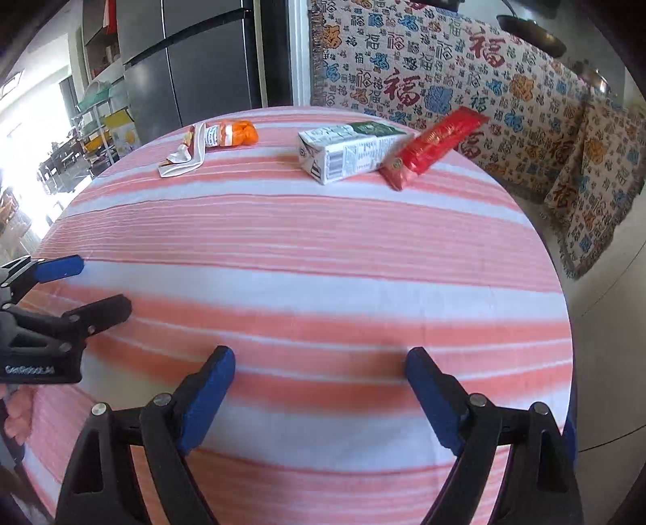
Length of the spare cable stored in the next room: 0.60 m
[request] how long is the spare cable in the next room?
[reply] The spare cable is 0.60 m long.
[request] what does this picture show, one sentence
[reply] A round table with a striped cloth holds a few packaged items at its far side, with black and blue gripper jaws in the foreground.
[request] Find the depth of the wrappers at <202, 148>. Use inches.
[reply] 9.4 inches.
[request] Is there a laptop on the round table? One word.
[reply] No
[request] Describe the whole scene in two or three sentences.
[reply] A round table covered in a pink, red and white striped cloth fills most of the view, with an orange packet, a white and green box and a red packet near its far edge. Black gripper parts with blue pads reach in from the bottom and left. Behind the table are a dark grey fridge-like unit, a patterned cloth with red characters and a bright area on the left.
